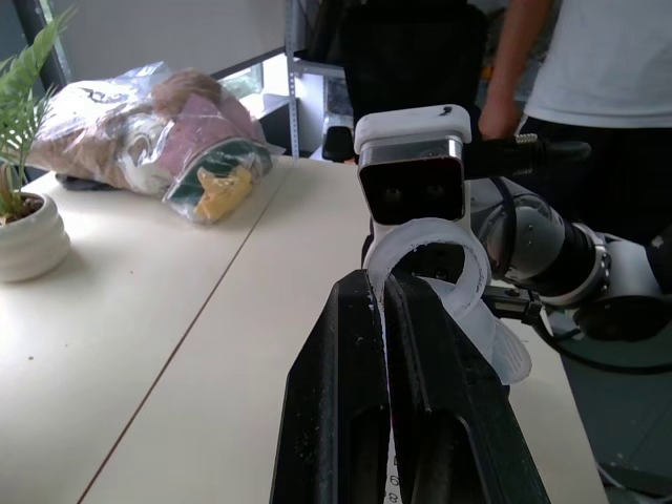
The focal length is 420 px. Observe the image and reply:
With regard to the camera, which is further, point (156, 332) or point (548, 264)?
point (156, 332)

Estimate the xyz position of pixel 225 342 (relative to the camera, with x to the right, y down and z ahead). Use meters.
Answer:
(-0.109, 0.086, 0.402)

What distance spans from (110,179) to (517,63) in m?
0.84

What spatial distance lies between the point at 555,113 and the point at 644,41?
0.18 metres

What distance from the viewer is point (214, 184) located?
1.832 ft

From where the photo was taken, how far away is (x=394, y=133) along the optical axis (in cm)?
16.5

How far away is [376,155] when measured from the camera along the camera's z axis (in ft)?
0.53

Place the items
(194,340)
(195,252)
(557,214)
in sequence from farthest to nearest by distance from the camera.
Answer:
1. (195,252)
2. (194,340)
3. (557,214)

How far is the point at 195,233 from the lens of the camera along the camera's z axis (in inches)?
21.88

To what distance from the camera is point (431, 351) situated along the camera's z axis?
2.62 inches

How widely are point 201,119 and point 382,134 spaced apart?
1.540 feet

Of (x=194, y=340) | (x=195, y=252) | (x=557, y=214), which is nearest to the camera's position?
(x=557, y=214)

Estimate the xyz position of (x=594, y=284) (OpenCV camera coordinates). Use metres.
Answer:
(0.183, 0.021, 0.292)

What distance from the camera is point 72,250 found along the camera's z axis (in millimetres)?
514

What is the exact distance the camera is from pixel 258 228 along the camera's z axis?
575 mm

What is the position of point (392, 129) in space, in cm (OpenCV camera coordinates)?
(2.2, -5.0, 16.5)

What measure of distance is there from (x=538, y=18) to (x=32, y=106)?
0.92 m

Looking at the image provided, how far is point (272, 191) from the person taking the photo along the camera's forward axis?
2.175 ft

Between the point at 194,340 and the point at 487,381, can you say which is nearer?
the point at 487,381

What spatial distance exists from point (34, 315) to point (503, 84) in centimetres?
96.0

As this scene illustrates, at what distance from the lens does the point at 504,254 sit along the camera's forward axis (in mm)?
259

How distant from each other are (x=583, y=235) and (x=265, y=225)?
0.40m

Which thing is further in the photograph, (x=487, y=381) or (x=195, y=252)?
(x=195, y=252)
